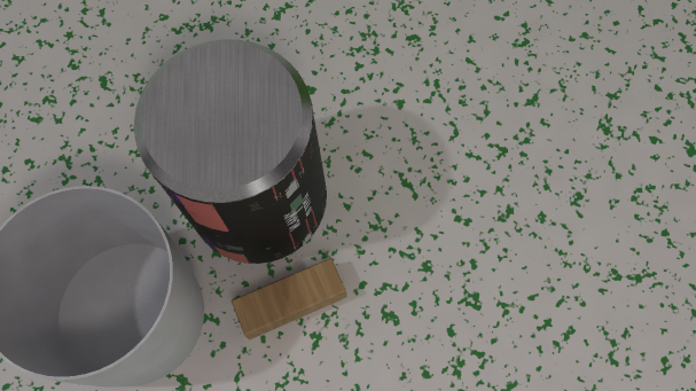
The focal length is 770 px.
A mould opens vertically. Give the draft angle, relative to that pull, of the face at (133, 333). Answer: 90°
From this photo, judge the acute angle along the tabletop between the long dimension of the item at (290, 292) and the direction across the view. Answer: 23°
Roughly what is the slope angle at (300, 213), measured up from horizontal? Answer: 90°
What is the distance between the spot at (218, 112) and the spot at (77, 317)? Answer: 14.9 cm
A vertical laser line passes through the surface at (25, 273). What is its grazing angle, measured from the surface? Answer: 3°
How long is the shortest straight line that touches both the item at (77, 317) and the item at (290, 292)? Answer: 1.5 cm
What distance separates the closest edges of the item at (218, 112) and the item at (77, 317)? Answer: 1.1 cm
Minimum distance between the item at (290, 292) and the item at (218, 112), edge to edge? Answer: 1.3 cm
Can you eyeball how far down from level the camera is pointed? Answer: 71°
